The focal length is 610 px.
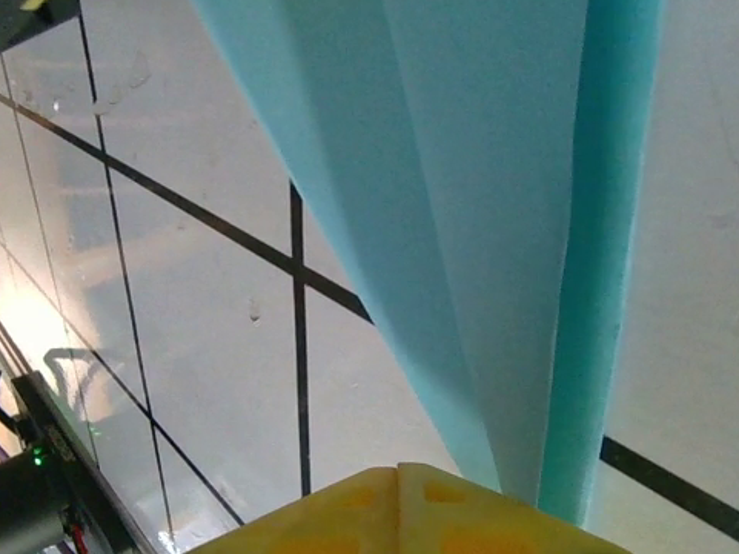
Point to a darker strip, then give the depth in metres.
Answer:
[613,207], 0.065 metres

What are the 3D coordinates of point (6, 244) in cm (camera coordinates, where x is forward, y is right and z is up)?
(35.5, -21.1, 1.9)

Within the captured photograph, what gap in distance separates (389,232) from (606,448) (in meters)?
0.042

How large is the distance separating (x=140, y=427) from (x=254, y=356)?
0.412 ft

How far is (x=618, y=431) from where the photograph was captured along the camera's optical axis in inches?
2.90

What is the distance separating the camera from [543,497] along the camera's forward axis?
0.085 metres

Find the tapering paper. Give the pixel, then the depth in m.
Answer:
(475, 161), 0.076 m

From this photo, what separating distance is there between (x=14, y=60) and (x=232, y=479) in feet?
0.580

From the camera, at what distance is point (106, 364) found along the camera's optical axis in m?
0.256

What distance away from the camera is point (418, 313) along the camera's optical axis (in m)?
0.092

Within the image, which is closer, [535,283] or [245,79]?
[535,283]

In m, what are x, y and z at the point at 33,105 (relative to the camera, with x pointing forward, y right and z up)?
(0.228, -0.126, 0.065)

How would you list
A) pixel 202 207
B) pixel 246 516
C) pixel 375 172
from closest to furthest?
pixel 375 172 < pixel 202 207 < pixel 246 516

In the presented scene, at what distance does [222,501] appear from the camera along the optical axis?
0.195 m

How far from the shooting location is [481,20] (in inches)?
2.72

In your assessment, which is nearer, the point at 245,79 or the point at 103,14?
the point at 245,79

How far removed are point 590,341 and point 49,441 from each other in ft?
1.354

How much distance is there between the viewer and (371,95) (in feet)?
0.284

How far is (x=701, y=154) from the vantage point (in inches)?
2.25
